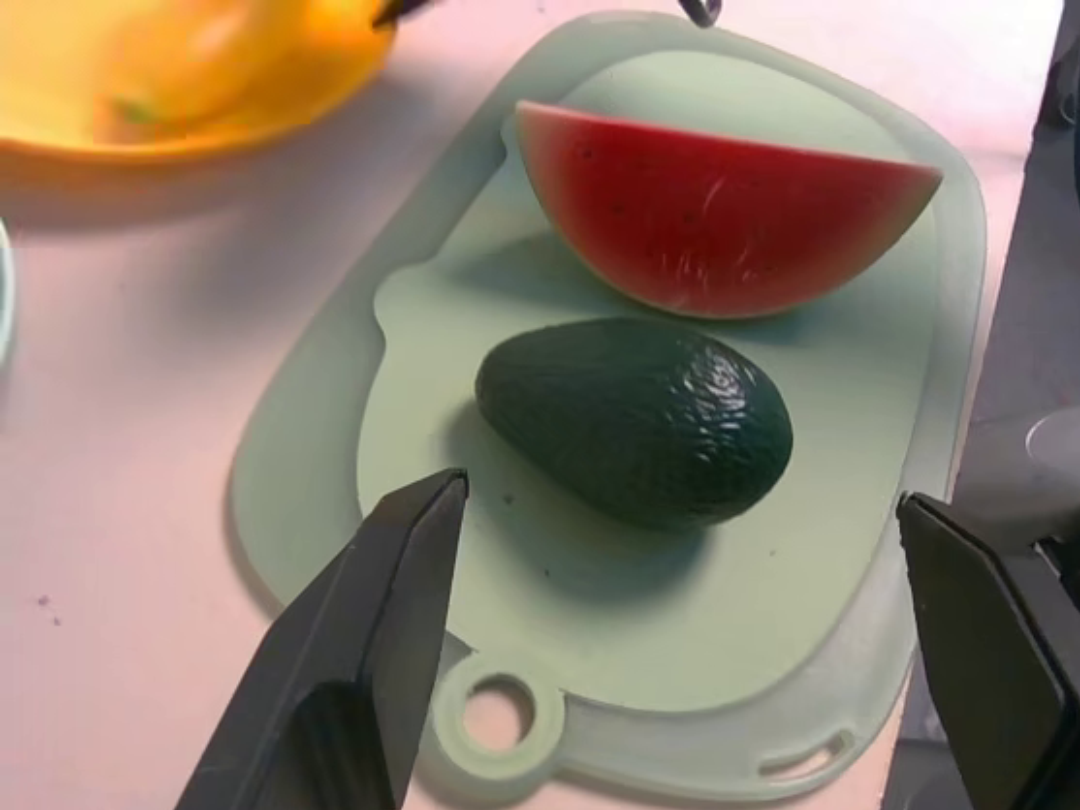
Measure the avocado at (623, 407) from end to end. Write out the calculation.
Real size ≈ 8.9 cm
Endpoints: (498, 345), (774, 483)
Size in the image = √((774 - 498)² + (483 - 345)²) = 309 px
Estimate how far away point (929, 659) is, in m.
0.112
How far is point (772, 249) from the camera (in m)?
0.260
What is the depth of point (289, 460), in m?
0.241
